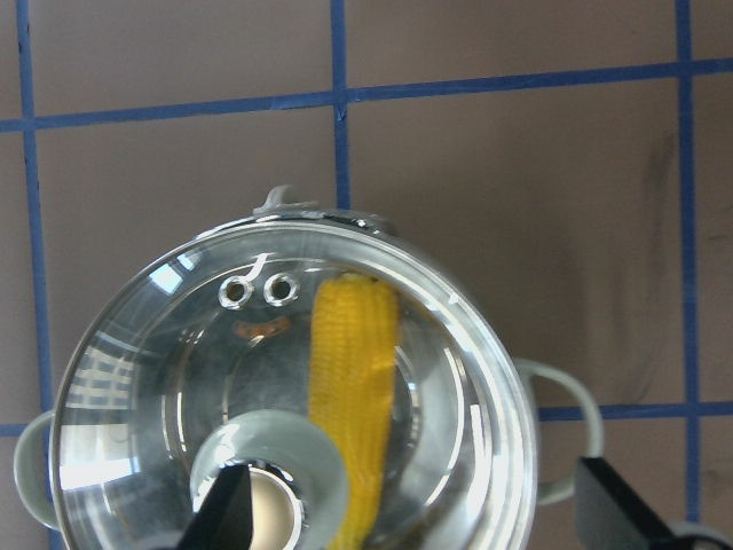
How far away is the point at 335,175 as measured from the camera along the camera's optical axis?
0.385 m

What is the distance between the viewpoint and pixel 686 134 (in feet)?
1.199

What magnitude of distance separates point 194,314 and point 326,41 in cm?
22.1

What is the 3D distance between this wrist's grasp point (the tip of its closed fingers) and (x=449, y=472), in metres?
0.161

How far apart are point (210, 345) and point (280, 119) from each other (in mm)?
173

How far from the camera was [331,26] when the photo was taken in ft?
1.255

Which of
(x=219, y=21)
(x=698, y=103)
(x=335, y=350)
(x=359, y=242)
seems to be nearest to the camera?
(x=359, y=242)

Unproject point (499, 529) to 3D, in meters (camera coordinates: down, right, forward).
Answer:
(0.128, 0.063, 0.262)

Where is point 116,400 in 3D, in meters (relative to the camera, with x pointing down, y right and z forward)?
(0.067, -0.134, 0.275)

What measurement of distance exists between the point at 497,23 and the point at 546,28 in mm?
34

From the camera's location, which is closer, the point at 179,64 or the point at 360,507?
the point at 360,507

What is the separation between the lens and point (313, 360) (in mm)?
304

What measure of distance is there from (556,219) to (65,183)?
365mm

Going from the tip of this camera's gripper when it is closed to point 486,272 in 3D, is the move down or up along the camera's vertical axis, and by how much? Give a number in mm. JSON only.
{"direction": "up", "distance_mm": 60}

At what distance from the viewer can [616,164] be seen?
0.370m

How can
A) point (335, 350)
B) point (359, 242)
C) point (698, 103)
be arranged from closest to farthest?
point (359, 242)
point (335, 350)
point (698, 103)

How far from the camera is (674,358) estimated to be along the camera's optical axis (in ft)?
1.213

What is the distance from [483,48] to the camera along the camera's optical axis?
375 millimetres

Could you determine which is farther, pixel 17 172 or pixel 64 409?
pixel 17 172

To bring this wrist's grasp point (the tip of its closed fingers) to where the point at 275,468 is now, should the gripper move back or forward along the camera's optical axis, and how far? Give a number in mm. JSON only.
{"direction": "forward", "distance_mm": 47}

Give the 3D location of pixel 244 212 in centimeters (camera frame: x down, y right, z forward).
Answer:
(-4.3, -9.5, 39.1)

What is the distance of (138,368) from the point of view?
0.280m

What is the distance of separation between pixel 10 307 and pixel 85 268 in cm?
6.9

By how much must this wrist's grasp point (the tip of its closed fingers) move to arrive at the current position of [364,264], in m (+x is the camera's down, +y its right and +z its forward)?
(-0.064, -0.015, 0.107)

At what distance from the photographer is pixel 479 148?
0.377 meters

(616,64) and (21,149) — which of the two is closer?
(616,64)

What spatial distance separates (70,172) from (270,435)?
296 mm
